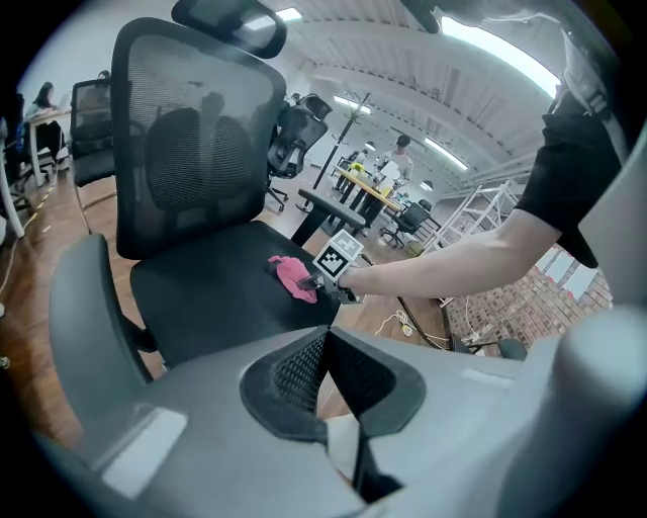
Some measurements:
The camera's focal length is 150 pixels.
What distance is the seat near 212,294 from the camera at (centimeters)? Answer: 29.0 centimeters
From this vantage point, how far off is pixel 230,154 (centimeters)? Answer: 32.0 centimeters
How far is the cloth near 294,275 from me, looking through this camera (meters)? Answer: 0.413 meters
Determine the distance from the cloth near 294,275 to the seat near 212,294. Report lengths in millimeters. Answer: 209 millimeters
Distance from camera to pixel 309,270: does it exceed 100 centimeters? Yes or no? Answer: No
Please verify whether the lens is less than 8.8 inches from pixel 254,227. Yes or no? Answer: No
